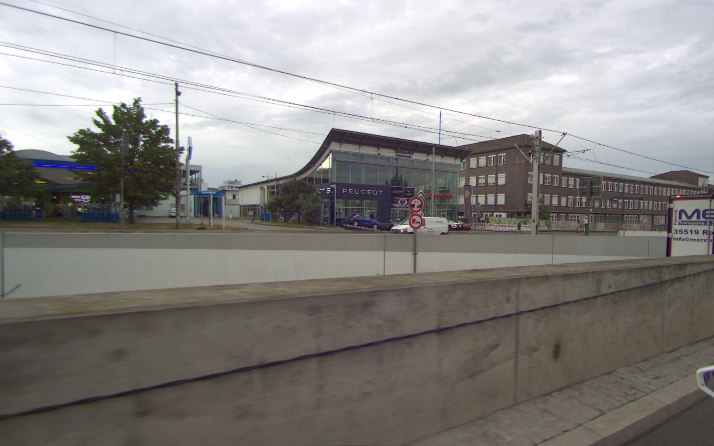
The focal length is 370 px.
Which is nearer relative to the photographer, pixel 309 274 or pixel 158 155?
pixel 309 274

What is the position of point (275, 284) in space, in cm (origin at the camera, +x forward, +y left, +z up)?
(1141, 263, -178)

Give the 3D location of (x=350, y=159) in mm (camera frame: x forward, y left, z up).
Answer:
(47807, 1277, 8282)

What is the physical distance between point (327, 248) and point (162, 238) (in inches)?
194

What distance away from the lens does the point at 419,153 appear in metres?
54.4

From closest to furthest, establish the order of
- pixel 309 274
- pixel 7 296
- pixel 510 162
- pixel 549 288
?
pixel 549 288
pixel 7 296
pixel 309 274
pixel 510 162

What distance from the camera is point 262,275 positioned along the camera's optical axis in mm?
11231

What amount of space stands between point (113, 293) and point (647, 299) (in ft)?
35.6

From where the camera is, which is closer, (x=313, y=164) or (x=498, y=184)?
(x=313, y=164)

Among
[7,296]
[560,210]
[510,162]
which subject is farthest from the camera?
[560,210]

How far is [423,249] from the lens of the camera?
47.2 feet

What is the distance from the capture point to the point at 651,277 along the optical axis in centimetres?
396

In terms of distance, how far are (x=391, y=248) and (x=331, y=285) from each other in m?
2.74

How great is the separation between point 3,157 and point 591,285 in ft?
125

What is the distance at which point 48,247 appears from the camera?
8.63 metres

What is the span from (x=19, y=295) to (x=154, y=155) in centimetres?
2644

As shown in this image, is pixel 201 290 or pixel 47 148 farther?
pixel 47 148

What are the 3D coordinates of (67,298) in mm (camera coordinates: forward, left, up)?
(8840, 7057, -1683)

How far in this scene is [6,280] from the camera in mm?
8290

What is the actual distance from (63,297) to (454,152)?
55310 millimetres

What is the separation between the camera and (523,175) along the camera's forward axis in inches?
2698

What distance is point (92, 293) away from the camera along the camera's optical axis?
9.10m

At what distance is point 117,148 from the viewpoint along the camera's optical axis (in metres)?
28.9
